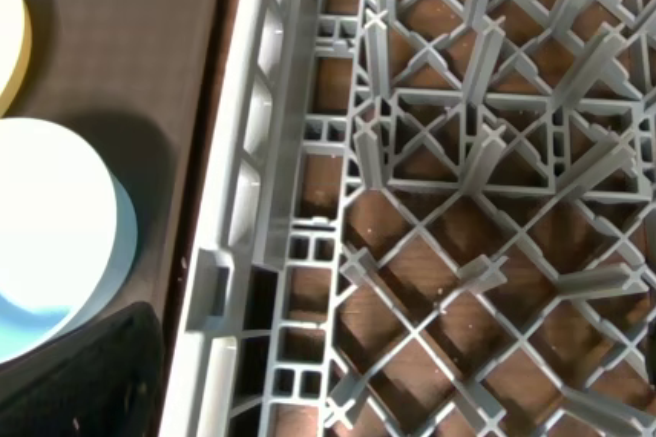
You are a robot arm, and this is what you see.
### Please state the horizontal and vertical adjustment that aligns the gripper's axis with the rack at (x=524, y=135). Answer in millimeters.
70 mm right and 31 mm down

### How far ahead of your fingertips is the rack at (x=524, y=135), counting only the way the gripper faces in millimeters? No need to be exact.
187 mm

